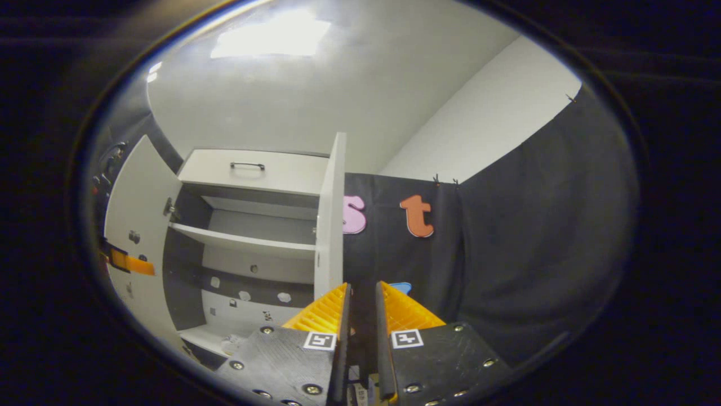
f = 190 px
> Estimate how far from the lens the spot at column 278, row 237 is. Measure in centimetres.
60.5 cm
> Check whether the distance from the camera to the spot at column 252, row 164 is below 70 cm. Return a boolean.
true
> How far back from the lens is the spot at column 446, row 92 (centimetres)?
127.4 cm
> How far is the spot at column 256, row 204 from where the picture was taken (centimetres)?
51.1 cm
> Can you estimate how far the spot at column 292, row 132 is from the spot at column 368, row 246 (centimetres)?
171.8 cm
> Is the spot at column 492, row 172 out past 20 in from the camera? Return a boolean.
true
